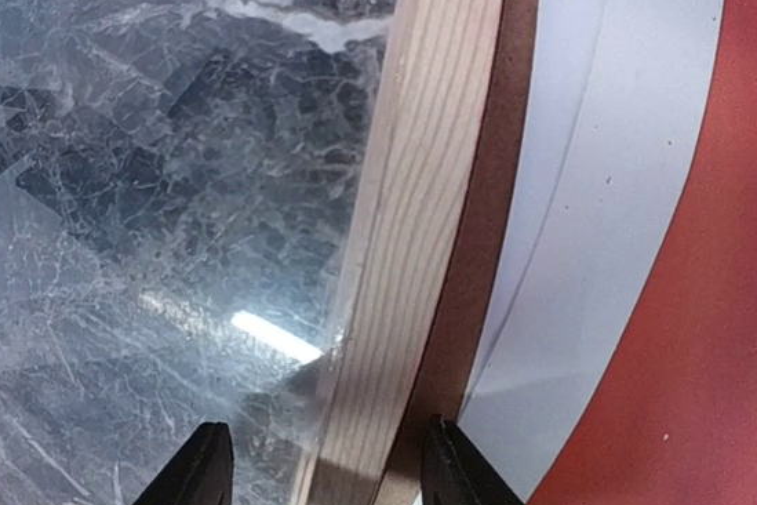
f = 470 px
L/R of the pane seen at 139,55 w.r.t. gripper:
left
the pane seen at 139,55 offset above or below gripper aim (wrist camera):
7.3 cm up
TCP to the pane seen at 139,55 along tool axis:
5.9 cm
